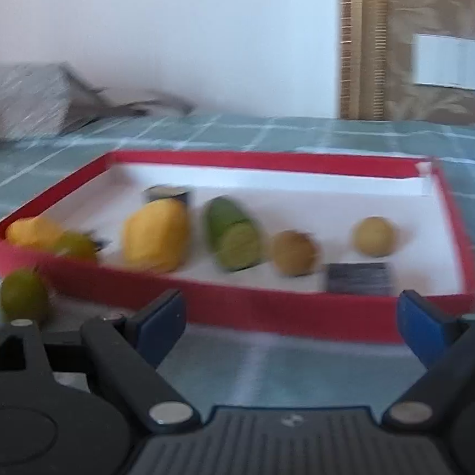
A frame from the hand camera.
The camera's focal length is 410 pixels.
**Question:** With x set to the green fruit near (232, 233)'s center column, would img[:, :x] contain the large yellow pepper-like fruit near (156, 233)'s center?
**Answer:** yes

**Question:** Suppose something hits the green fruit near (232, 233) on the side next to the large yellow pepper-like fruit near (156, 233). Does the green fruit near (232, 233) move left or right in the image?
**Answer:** right

